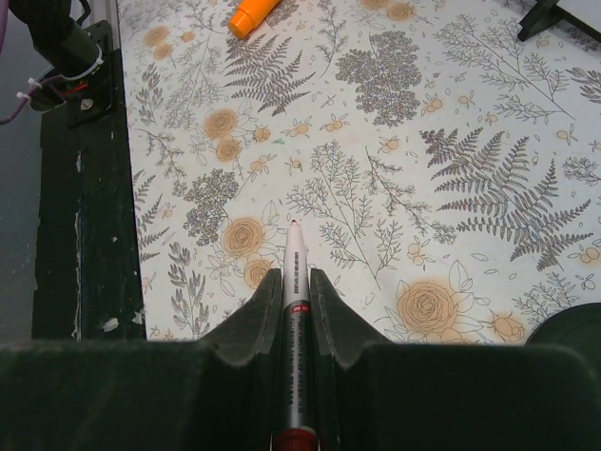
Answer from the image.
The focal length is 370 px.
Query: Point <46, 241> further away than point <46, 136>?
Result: Nope.
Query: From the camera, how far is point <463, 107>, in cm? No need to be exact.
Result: 35
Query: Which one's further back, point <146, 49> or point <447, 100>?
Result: point <146, 49>
